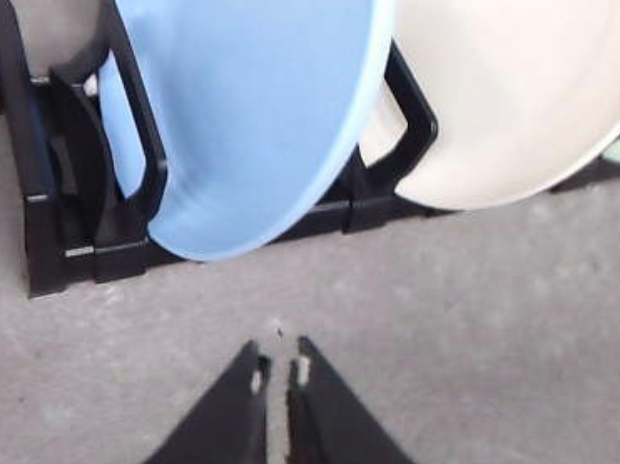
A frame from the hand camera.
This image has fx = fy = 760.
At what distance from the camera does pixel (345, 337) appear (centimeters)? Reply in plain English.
Around 37.8 centimeters.
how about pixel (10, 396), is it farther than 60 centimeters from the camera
no
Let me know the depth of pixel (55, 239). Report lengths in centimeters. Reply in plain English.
Somewhere near 31.4 centimeters.
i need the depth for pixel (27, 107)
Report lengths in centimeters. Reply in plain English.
Roughly 30.5 centimeters.
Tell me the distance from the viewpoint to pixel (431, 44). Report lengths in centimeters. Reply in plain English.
41.4 centimeters.
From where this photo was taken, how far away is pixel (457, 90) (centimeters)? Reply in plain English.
That's 40.3 centimeters.
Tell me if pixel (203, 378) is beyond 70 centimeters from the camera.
no
